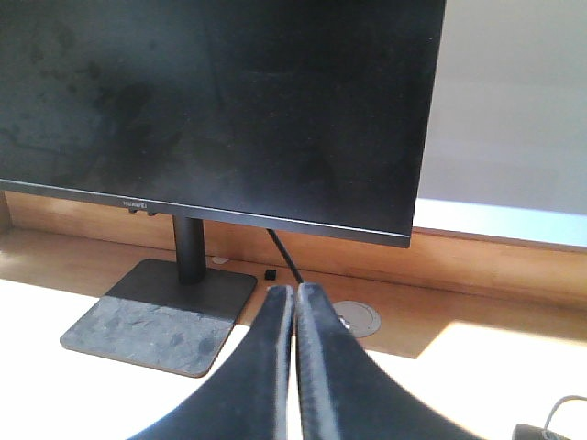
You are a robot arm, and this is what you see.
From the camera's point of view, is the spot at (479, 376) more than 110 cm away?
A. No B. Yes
A

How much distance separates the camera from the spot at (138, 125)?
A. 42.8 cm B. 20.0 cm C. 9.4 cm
A

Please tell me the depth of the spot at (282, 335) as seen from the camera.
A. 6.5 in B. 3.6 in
B

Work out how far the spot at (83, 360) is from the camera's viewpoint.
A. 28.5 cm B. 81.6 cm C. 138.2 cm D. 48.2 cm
D

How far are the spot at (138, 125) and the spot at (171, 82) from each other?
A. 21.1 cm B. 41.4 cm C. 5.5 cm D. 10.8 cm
C

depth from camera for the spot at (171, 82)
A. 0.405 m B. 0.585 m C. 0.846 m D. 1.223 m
A

